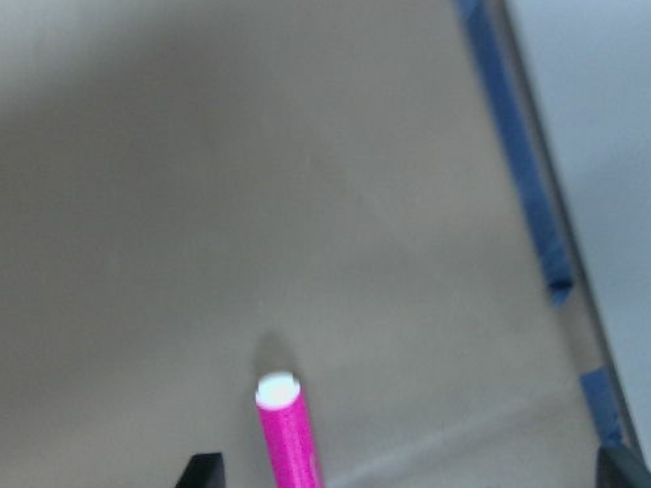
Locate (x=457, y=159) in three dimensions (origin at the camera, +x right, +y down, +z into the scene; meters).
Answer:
(0.040, -0.026, 0.184)

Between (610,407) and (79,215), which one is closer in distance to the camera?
(79,215)

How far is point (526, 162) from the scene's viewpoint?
185 mm

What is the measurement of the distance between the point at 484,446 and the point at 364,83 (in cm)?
13.3

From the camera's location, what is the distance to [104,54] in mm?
176

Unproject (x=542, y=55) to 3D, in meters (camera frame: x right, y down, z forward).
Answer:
(0.061, -0.053, 0.169)

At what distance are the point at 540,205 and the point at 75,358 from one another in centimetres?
15.6

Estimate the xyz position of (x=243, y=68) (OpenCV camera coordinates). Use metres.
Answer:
(-0.023, -0.050, 0.177)

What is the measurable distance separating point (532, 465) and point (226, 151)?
0.505 feet

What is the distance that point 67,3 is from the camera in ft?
0.562

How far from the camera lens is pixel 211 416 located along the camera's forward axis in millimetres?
209

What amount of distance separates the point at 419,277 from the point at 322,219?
0.036m

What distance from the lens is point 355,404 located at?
0.682 feet

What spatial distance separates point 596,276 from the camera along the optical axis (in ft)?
0.638

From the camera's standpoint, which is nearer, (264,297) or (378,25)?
(378,25)

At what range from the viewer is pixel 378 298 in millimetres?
195

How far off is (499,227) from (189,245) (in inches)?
3.81

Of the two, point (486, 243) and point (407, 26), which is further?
point (486, 243)

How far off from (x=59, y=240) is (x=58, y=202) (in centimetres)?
1.2

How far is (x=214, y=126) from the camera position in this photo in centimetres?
18.2

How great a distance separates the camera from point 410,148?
0.182 meters
